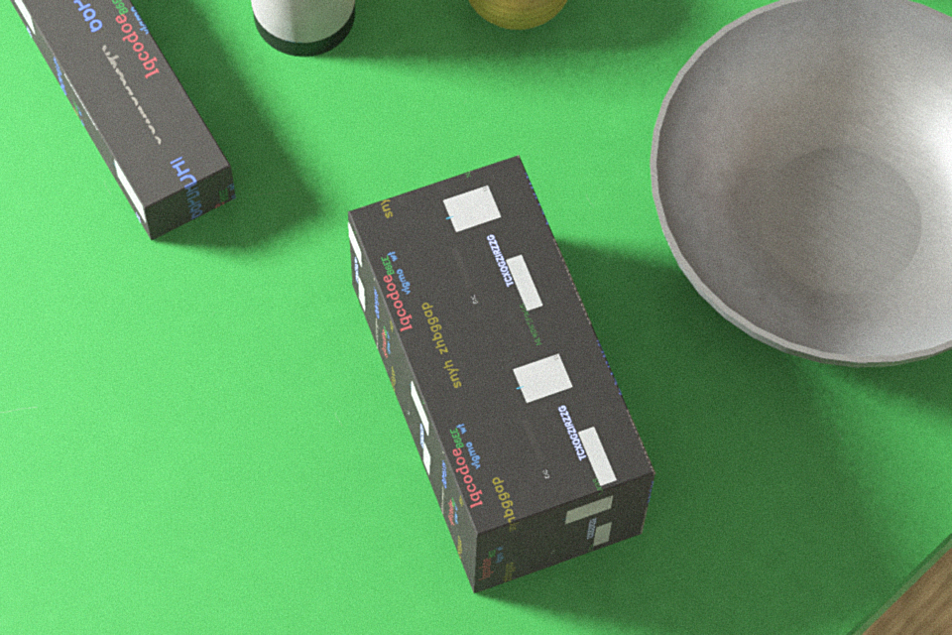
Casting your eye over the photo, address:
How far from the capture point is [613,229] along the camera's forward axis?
1346 millimetres

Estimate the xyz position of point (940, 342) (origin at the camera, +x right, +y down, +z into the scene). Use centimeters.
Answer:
(21.8, 1.2, 128.7)

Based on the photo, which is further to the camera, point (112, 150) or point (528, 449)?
point (112, 150)

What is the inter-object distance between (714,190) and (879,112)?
0.311ft

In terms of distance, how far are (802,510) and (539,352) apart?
158 millimetres

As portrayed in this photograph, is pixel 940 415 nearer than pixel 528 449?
No

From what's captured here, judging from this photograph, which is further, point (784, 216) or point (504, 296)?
point (784, 216)

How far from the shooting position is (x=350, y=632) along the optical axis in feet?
4.143

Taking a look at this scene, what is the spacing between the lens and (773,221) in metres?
1.345

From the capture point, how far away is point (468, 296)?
123.9cm

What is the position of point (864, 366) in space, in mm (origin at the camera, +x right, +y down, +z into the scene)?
(179, 23, 1268)

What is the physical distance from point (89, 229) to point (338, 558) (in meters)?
0.209

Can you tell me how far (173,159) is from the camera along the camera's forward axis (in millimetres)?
1316

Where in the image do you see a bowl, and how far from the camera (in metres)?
(817, 178), 1.355 metres

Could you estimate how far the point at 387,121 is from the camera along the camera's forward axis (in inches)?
53.84

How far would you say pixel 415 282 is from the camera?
124.1 cm

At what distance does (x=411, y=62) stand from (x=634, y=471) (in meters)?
0.282

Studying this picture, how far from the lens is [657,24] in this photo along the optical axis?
1392mm
